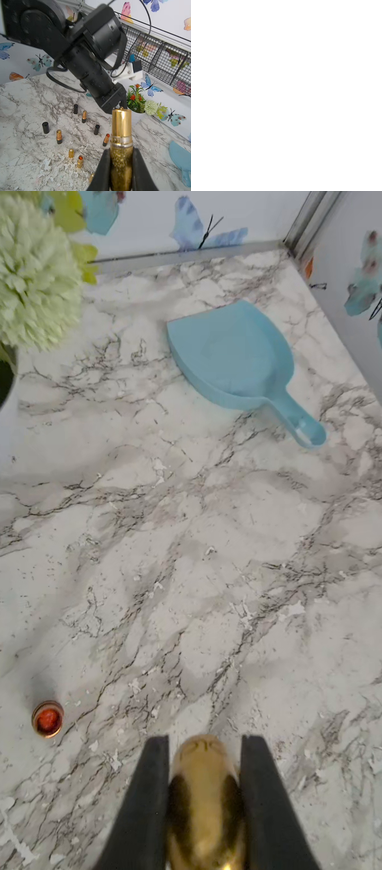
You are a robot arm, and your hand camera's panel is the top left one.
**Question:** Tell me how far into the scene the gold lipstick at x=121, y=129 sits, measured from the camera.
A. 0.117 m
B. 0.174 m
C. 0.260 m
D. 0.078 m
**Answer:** D.

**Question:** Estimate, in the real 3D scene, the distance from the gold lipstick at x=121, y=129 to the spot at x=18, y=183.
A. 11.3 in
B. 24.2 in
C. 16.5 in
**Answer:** C.

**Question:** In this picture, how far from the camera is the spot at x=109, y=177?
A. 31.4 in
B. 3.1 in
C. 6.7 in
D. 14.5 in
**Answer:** B.

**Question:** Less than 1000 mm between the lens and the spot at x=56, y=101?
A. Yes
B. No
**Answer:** A.

